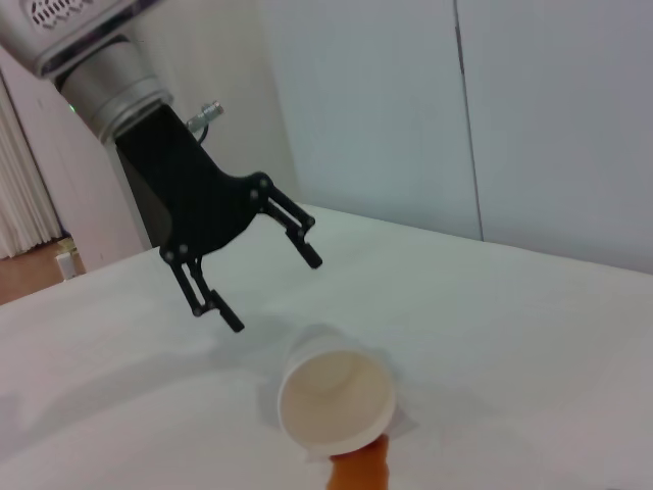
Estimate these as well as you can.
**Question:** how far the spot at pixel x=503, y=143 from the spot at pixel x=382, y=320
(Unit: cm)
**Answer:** Approx. 22.3 centimetres.

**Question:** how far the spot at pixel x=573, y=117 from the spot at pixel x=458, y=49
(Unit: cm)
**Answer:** Approx. 14.2 centimetres.

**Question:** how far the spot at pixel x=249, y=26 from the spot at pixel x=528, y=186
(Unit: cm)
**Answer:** Approx. 81.3 centimetres.

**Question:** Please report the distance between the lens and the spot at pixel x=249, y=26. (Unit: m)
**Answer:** Approx. 1.242 metres.

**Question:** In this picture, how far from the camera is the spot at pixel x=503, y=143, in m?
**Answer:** Approx. 0.626 metres.

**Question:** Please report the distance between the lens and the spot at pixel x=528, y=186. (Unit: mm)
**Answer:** Approx. 621 millimetres.

